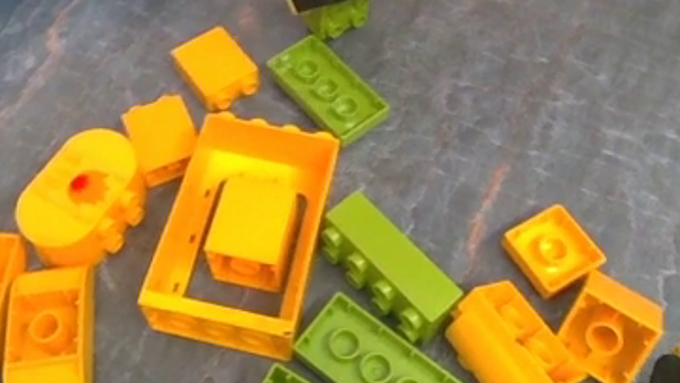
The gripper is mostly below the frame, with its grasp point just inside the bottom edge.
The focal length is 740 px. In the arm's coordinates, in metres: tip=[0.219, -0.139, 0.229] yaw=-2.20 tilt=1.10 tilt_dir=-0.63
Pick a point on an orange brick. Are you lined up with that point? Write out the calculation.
Orange brick: pixel (549, 244)
Going straight down, the gripper lands: below the image
Error right in the image ≈ 0.114 m
Error up in the image ≈ 0.121 m
Image right, in the arm's axes = (cos(yaw), sin(yaw)) = (cos(-2.20), sin(-2.20)) = (-0.589, -0.808)
Image up, in the arm's axes = (-sin(yaw), cos(yaw)) = (0.808, -0.589)
Move = error right · image right + error up · image up = 0.114 · (-0.589, -0.808) + 0.121 · (0.808, -0.589) = (0.031, -0.163) m
Goal = tip + move = (0.219, -0.139) + (0.031, -0.163) = (0.250, -0.302) m
Distance to move = √(0.031² + (-0.163)²) = 0.166 m
Lined up (within 0.02 m)? 0.166 ≥ 0.02, so no
